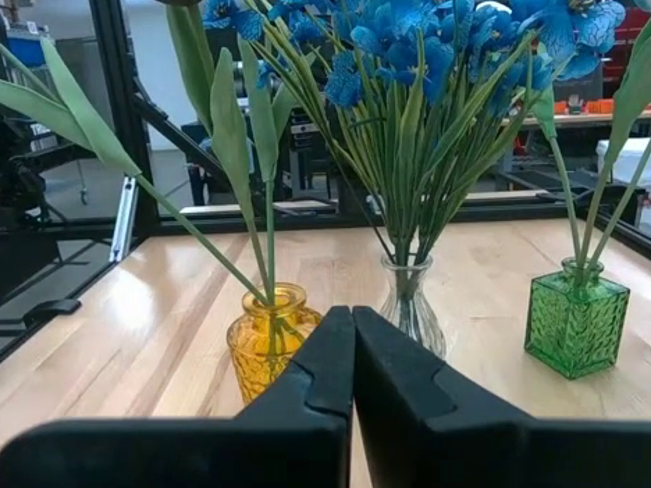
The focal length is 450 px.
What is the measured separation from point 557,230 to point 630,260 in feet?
0.436

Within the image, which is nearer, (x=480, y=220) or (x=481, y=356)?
(x=481, y=356)

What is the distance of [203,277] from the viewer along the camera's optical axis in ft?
1.967

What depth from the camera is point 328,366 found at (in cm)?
7.2

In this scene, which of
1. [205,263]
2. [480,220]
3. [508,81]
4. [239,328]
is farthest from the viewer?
[480,220]

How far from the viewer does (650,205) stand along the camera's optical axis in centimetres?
246.4

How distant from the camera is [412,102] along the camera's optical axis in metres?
0.215

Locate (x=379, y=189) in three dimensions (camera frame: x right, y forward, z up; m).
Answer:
(0.035, 0.301, 0.036)

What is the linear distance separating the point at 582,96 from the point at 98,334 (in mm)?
3644

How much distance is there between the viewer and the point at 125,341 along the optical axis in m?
0.456

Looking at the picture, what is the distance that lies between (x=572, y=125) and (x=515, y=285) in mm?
2981

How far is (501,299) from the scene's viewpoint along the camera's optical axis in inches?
19.51

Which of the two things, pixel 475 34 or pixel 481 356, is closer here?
pixel 475 34

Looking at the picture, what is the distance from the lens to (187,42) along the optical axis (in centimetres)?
18.9

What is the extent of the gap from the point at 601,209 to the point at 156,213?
73.4 cm

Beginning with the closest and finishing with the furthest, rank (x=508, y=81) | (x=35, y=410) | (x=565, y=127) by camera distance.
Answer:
1. (x=508, y=81)
2. (x=35, y=410)
3. (x=565, y=127)

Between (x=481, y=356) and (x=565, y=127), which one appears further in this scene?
(x=565, y=127)

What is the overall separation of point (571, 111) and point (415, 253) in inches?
129.76

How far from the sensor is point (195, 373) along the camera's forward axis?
39.8cm

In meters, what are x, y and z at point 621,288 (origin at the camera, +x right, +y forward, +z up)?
(0.229, 0.353, -0.035)

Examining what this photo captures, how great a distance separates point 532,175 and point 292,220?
2.122 meters

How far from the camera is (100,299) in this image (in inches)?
21.74

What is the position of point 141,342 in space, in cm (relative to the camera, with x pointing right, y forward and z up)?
(-18.9, 45.1, -10.1)
